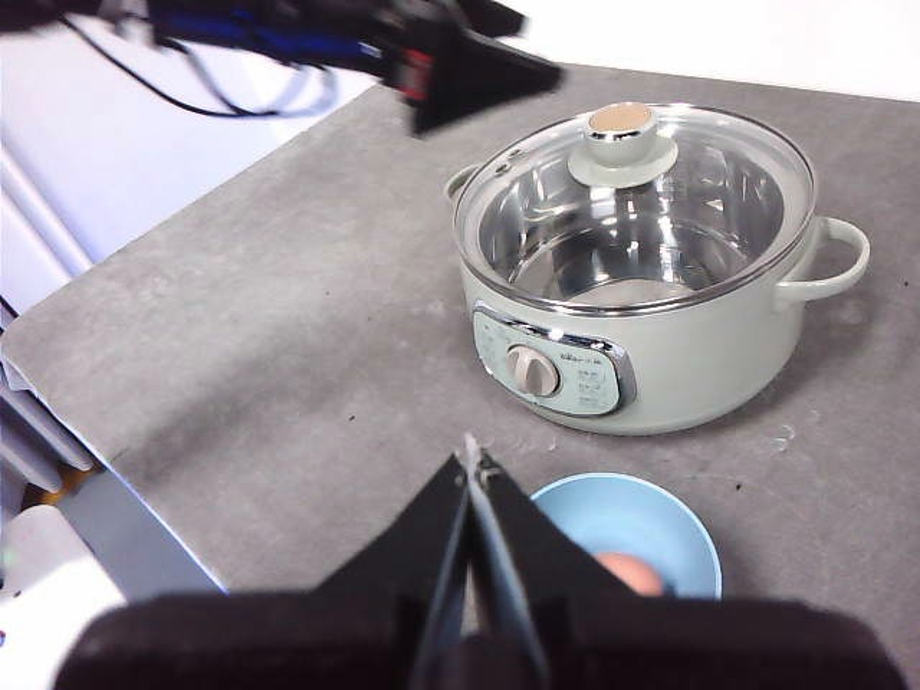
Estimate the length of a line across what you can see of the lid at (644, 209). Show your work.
Real span ≈ 23.4 cm
Edge pixels: (456, 209), (812, 209)
Span in pixels = 812 - 456 = 356 px
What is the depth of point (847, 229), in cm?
39.7
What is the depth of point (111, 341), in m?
0.69
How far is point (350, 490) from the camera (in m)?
0.49
